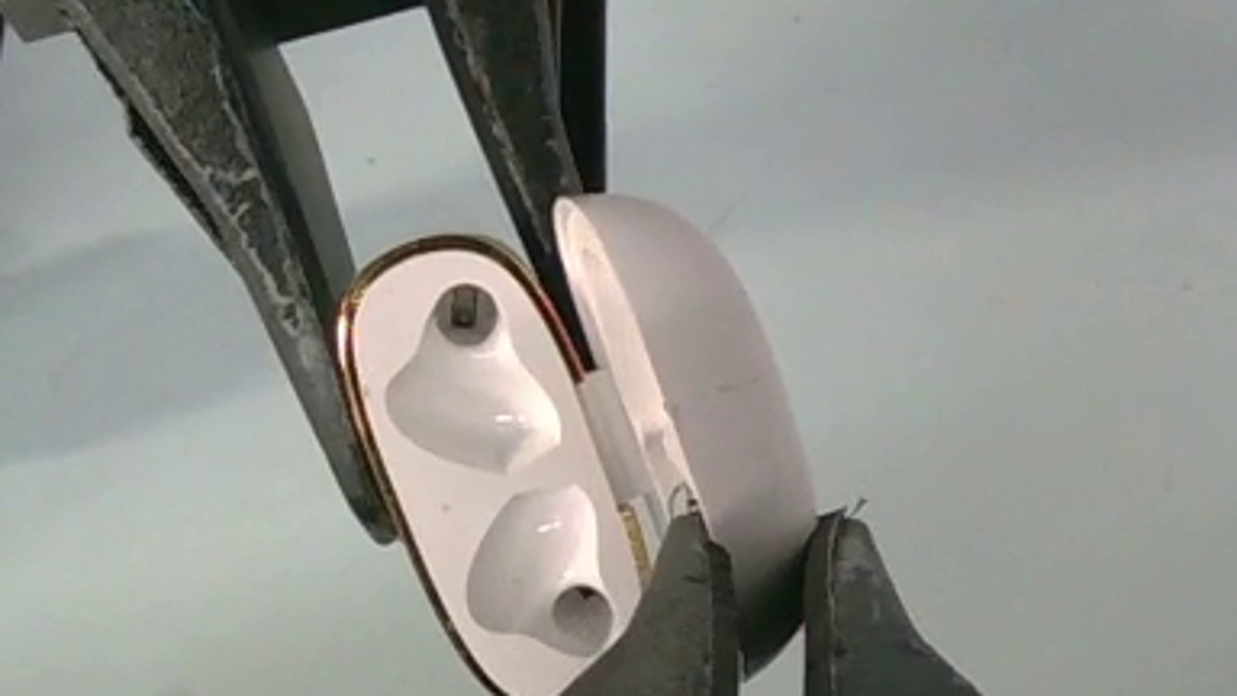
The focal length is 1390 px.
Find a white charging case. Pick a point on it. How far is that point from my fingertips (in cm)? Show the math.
Where the fingertips would meet: at (779, 546), depth ≈ 14.9 cm
White charging case: at (539, 452), depth ≈ 14.5 cm
Forward = object depth − fingertip depth = 14.5 − 14.9 = -0.4 cm
Right of the fingertips ≈ -2.5 cm
Down from the fingertips ≈ -1.0 cm
Total distance = √(forward² + right² + down²) = √((-0.4)² + (-2.5)² + (-1.0)²) = 2.7 cm
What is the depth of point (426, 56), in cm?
60.4
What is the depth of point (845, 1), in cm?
58.8
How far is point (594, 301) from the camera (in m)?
0.141
